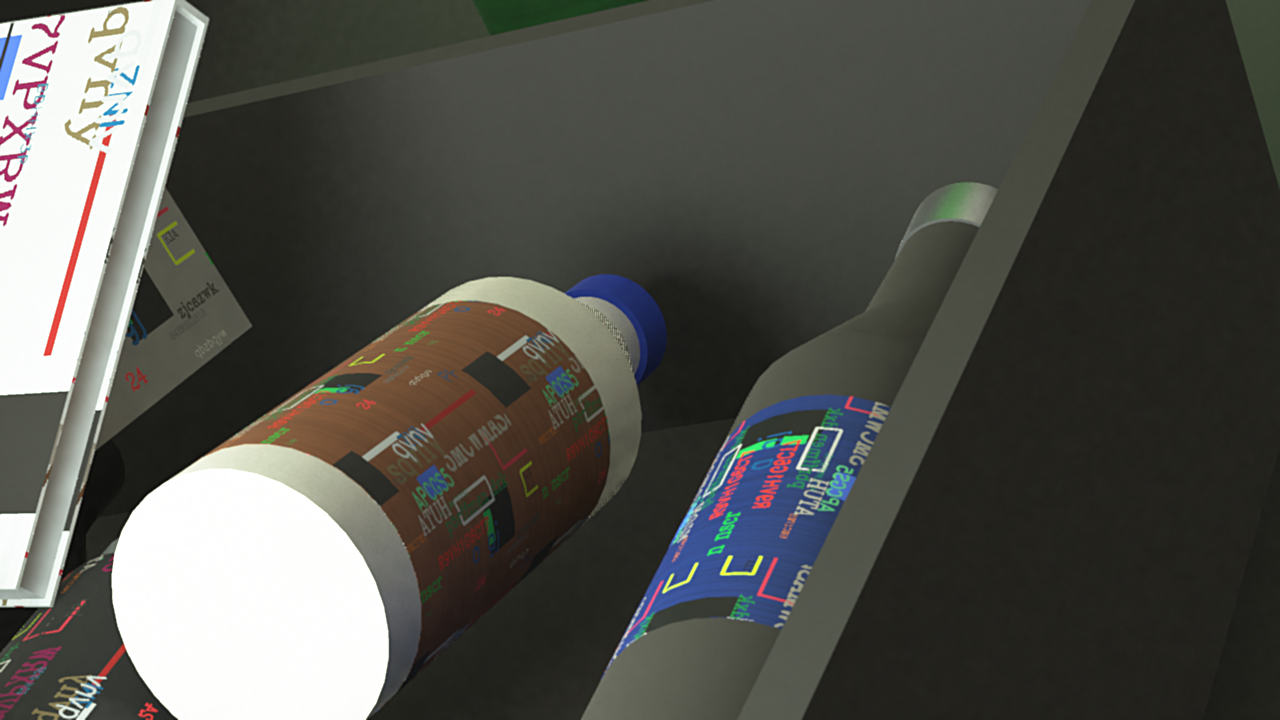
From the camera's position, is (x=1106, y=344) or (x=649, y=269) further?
(x=649, y=269)

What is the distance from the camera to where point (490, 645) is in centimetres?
77.2

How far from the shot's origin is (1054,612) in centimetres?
56.8

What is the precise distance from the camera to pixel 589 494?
28.13 inches

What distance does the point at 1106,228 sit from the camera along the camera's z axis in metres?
0.63

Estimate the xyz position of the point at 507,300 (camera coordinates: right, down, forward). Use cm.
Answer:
(-3.1, -1.4, 72.3)

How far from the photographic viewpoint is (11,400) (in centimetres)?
70.6

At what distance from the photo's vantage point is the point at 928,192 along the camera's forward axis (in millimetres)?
787

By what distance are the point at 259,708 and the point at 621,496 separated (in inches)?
7.86

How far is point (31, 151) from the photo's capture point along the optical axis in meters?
0.74

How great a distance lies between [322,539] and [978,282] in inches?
5.62

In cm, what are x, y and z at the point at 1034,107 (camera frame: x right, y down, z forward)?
(9.7, -6.2, 76.6)

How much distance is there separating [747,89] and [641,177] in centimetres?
4.1

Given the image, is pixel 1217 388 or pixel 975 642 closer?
pixel 975 642

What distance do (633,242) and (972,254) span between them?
245mm

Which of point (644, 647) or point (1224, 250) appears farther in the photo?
point (1224, 250)

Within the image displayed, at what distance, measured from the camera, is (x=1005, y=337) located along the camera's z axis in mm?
567
